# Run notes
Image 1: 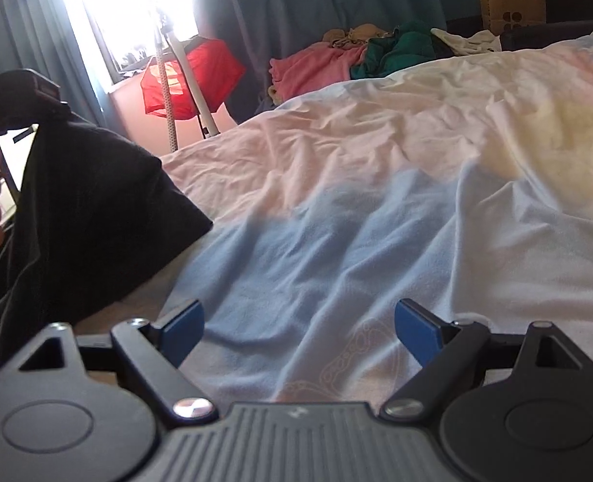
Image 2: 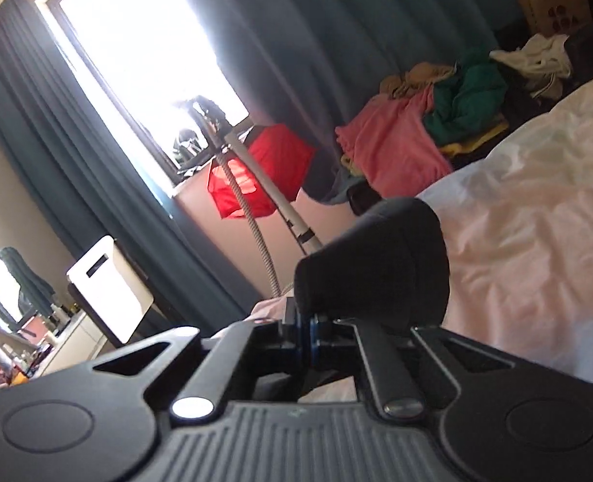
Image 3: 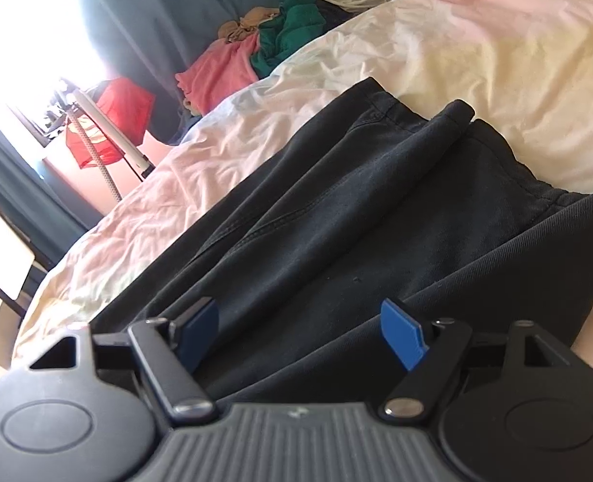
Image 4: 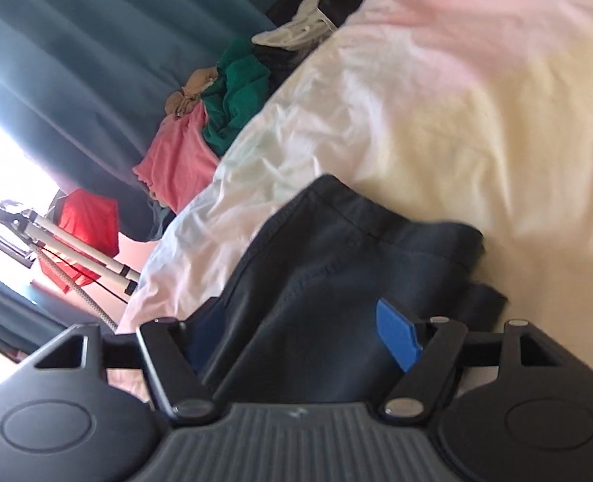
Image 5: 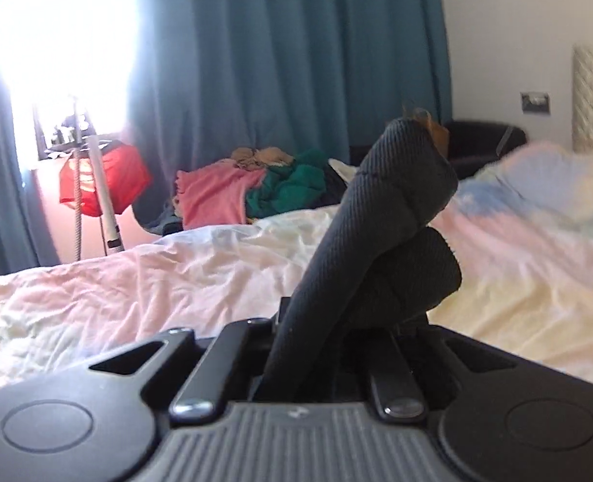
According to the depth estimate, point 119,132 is 163.7 centimeters from the camera.
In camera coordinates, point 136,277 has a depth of 64.1 centimeters.
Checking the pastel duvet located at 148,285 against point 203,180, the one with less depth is the pastel duvet located at 148,285.
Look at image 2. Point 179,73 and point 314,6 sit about 79.4 centimeters from each other.
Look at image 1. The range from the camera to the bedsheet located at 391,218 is 32.1 centimeters.
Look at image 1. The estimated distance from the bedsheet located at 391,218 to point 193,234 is 22.8 centimeters.
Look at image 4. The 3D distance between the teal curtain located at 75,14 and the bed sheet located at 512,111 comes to 167.0 centimeters.
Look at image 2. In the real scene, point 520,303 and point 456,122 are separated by 92.0 centimeters, point to point.
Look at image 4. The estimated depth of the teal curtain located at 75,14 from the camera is 111.7 centimeters.
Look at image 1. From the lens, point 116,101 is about 176.0 centimeters away.
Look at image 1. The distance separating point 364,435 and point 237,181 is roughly 48.6 centimeters.
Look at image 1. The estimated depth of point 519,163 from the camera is 32.9 centimeters.
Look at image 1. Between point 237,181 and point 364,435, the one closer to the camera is point 364,435.
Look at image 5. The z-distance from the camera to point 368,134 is 185.1 centimeters.
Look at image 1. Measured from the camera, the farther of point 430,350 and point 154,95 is point 154,95.
